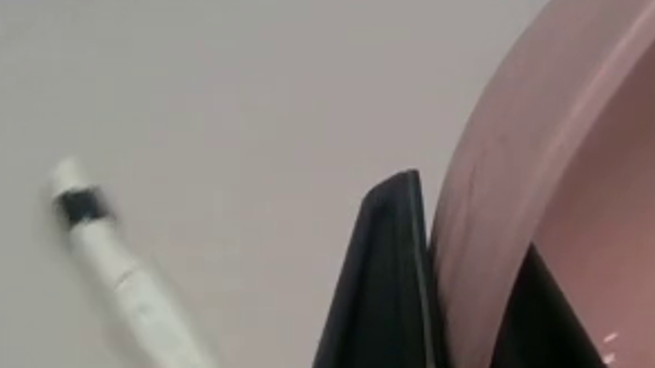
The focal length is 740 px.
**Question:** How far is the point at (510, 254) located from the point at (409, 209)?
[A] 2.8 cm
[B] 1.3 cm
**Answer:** A

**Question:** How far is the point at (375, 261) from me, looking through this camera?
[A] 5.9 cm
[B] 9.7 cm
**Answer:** B

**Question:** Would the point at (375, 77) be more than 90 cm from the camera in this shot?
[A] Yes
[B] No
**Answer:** B

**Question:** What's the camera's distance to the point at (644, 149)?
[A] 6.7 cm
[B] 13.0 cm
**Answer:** B

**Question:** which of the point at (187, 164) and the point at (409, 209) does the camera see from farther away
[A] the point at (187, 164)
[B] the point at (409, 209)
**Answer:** A

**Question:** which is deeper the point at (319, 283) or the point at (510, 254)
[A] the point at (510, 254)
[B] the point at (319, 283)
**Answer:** B

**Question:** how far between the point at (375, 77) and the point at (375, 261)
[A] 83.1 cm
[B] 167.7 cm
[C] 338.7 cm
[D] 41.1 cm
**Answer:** D

